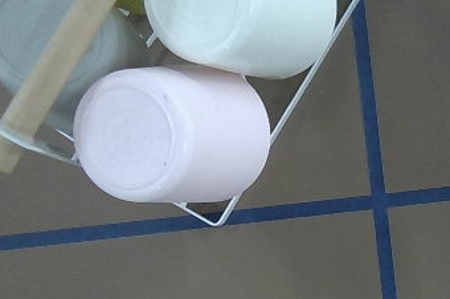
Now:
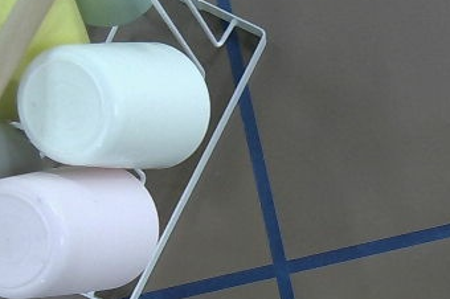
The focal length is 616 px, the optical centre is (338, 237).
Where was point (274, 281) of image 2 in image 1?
[370, 213]
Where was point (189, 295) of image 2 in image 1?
[282, 218]
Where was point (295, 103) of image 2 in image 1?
[414, 24]
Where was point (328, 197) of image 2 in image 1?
[437, 130]
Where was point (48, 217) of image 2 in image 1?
[172, 117]
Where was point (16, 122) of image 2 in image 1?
[136, 11]
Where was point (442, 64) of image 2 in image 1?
out of view
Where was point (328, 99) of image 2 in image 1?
out of view
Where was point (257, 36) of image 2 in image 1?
out of view
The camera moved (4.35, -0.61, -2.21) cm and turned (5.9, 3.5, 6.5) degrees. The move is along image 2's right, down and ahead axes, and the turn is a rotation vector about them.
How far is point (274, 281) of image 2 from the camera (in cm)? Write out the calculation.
Match in image 1: (370, 213)
Lens distortion: small
Corrected for the turn = (370, 213) rotated by (-5.9, -3.5, -6.5) degrees = (333, 275)
Disparity in x = 333 - 274 = 59 px
Pixels from centre = 333 - 338 = -5 px
Depth = (focal length · move right - pixels from centre · move ahead) / disparity = (616 · 4.35 - (-5) · (-2.21)) / 59 = (2679.6 - 11.05) / 59 = 2668.55 / 59 = 45.2 cm
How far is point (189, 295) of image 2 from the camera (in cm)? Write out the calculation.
Match in image 1: (282, 218)
Lens distortion: small
Corrected for the turn = (282, 218) rotated by (-5.9, -3.5, -6.5) degrees = (245, 290)
Disparity in x = 245 - 189 = 56 px
Pixels from centre = 245 - 338 = -93 px
Depth = (focal length · move right - pixels from centre · move ahead) / disparity = (616 · 4.35 - (-93) · (-2.21)) / 56 = (2679.6 - 205.53) / 56 = 2474.07 / 56 = 44.2 cm
